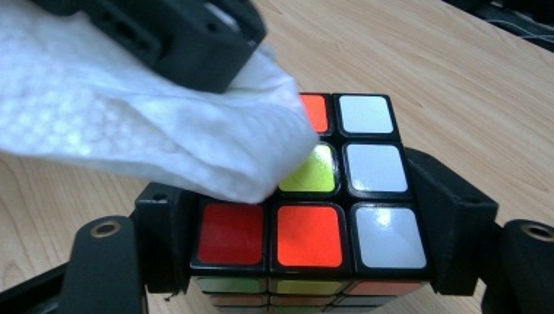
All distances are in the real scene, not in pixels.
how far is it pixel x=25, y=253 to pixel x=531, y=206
Approximately 29.3cm.
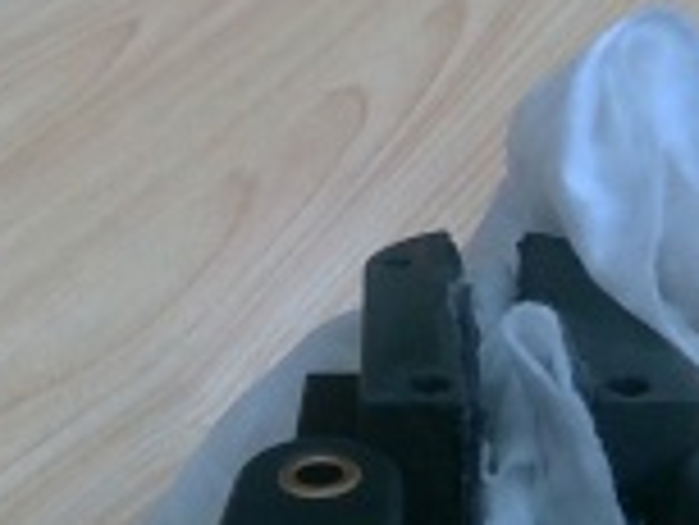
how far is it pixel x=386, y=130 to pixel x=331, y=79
Approximately 2.4cm.
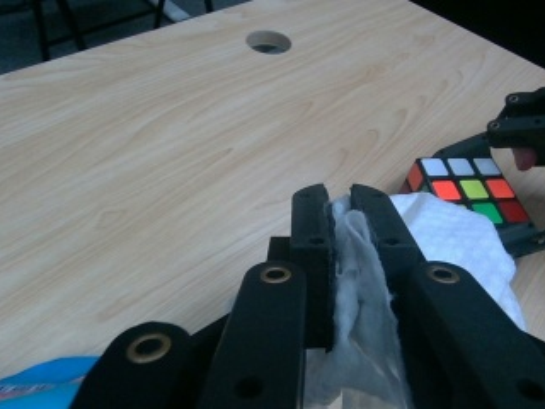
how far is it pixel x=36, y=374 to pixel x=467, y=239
Approximately 18.0cm.
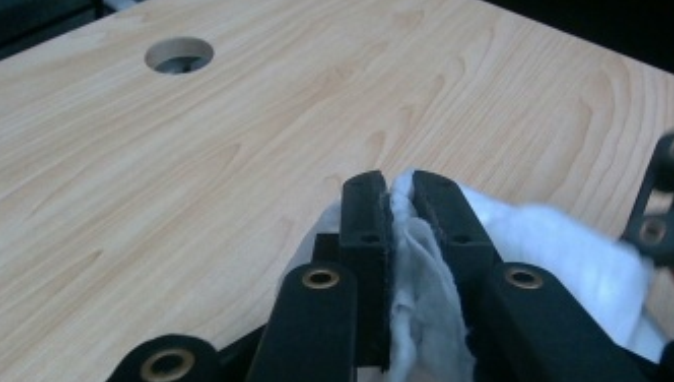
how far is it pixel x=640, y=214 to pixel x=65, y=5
Approximately 173.2cm.
